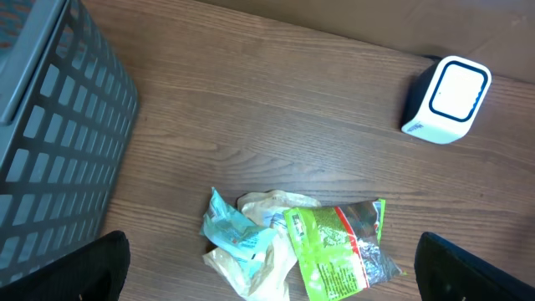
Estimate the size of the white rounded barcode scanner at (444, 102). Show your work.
Physical size ≈ 13.8 cm
Opposite edges: (429, 140), (462, 58)
Apparent size = sqrt((462 - 429)^2 + (140 - 58)^2) = 88 px
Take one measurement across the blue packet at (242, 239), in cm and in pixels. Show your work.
Physical size ≈ 10.4 cm
Opposite edges: (205, 213), (264, 254)
Apparent size = sqrt((264 - 205)^2 + (254 - 213)^2) = 72 px
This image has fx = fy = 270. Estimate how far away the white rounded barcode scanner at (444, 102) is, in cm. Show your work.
Depth = focal length * physical size / apparent size = 270 * 13.8 / 88 = 42.3 cm
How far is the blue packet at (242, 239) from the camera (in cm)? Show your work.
Depth = focal length * physical size / apparent size = 270 * 10.4 / 72 = 39.0 cm
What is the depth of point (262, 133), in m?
0.470
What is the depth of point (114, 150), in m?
0.399
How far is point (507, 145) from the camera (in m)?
0.500
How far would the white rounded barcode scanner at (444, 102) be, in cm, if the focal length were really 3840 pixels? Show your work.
Depth = focal length * physical size / apparent size = 3840 * 13.8 / 88 = 602.2 cm
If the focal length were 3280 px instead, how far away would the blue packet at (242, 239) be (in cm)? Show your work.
Depth = focal length * physical size / apparent size = 3280 * 10.4 / 72 = 473.8 cm
